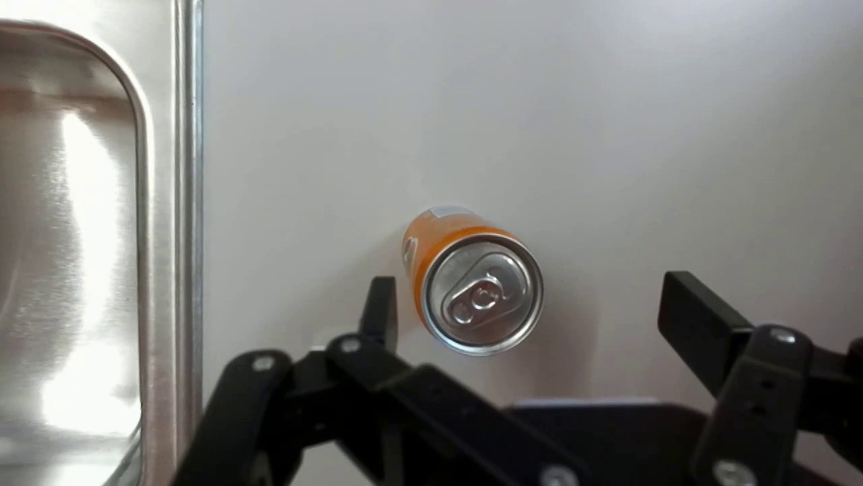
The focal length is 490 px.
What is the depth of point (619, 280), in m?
0.325
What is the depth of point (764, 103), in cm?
31.7
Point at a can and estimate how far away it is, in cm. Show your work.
Pixel: (472, 268)
Edge pixels: (413, 294), (535, 260)
Apparent size = sqrt((535 - 413)**2 + (294 - 260)**2) = 127 px
Real size ~ 5.2 cm
Depth = focal length * real size / apparent size = 490 * 5.2 / 127 = 20.1 cm
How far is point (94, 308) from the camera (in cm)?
28.5
